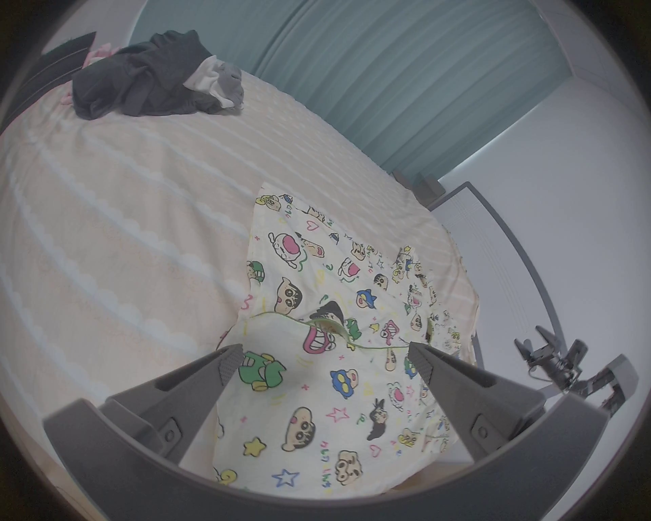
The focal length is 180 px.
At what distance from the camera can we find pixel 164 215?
158mm

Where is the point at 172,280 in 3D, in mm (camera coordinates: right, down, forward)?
(-152, 20, 140)

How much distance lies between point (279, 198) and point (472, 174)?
1633mm

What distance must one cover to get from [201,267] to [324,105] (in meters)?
1.47

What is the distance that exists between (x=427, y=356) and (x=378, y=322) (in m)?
0.23

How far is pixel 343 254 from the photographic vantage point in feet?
1.03

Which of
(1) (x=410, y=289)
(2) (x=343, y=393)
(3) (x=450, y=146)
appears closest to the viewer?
(2) (x=343, y=393)

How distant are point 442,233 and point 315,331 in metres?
0.94

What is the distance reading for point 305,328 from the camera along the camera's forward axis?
176mm

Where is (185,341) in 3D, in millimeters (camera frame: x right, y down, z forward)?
(-127, 74, 125)

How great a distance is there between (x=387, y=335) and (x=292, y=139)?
0.57 m

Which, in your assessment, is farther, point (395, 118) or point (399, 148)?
point (399, 148)

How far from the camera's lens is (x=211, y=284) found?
0.16 metres

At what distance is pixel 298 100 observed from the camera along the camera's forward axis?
1.02 metres

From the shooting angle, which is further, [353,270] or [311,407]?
[353,270]

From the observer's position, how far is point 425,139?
3.859 ft

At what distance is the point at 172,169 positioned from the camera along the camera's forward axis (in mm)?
185

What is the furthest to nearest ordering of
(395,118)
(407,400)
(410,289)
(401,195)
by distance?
(395,118) > (401,195) > (410,289) > (407,400)

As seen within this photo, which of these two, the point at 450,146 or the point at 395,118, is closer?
the point at 395,118

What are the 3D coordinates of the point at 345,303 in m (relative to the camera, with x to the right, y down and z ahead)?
(0.032, 0.067, 0.268)

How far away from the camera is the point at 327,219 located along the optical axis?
1.112ft

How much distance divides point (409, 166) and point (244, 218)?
1.69 m

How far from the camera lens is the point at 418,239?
0.69m
